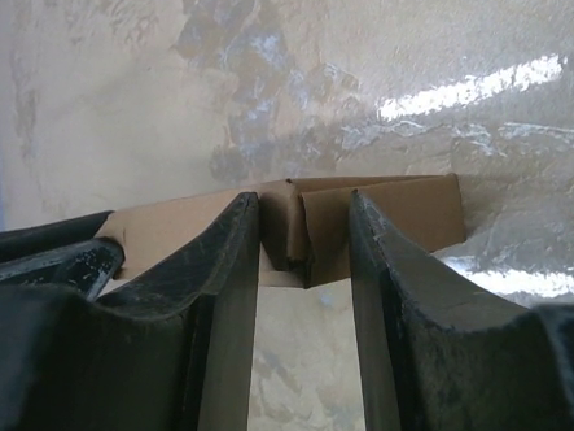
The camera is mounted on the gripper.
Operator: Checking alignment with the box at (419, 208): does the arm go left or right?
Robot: To bring the tool in line with the box at (419, 208), nudge it right.
